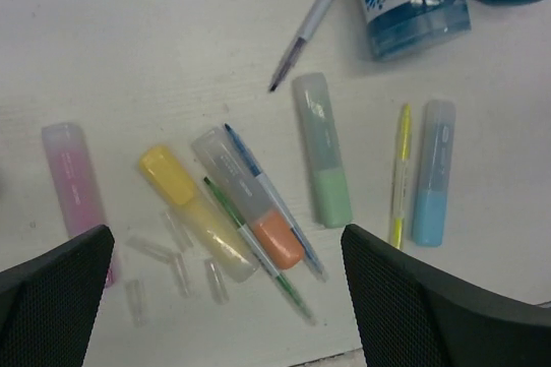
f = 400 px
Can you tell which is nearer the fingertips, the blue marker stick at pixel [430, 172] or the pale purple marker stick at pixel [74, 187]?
That's the pale purple marker stick.
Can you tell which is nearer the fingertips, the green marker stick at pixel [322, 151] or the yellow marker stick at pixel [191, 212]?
That's the yellow marker stick.
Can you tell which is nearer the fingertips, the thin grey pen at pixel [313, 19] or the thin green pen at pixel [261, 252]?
That's the thin green pen.
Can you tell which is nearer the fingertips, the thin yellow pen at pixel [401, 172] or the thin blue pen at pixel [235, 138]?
That's the thin blue pen.
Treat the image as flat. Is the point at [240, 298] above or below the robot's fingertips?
In the image, the point at [240, 298] is below the robot's fingertips.
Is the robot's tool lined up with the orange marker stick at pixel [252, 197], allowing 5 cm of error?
no
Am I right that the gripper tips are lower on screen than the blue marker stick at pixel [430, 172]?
Yes.
